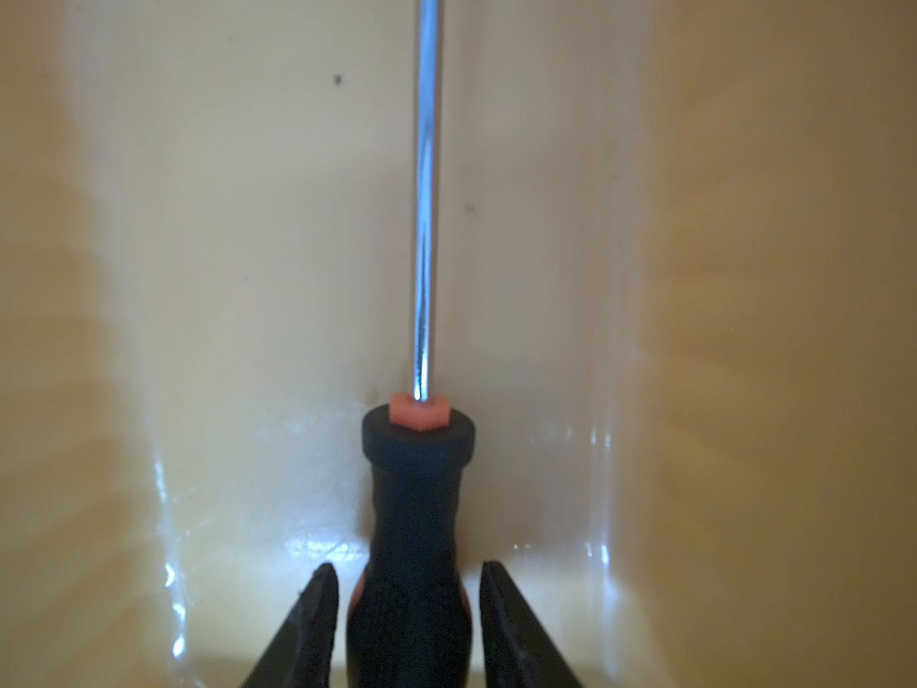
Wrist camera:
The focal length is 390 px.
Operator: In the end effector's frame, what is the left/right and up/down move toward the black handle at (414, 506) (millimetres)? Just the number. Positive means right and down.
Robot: (0, -22)
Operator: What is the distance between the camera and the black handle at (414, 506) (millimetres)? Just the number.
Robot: 84
